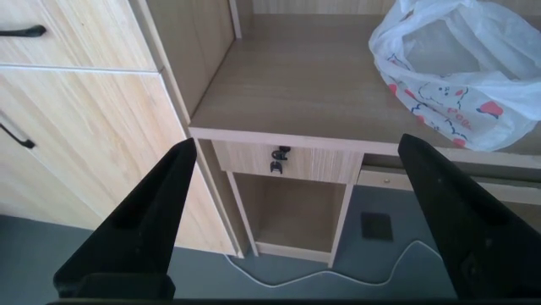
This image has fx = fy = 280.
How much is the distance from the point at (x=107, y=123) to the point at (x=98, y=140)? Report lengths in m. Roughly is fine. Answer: 0.08 meters
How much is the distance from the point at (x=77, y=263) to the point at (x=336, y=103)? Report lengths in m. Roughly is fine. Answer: 0.50 meters
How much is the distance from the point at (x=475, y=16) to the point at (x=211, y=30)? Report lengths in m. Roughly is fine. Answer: 0.49 meters
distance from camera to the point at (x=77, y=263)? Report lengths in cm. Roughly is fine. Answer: 7 centimeters
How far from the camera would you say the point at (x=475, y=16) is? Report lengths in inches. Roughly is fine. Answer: 20 inches
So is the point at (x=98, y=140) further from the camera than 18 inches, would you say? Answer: yes
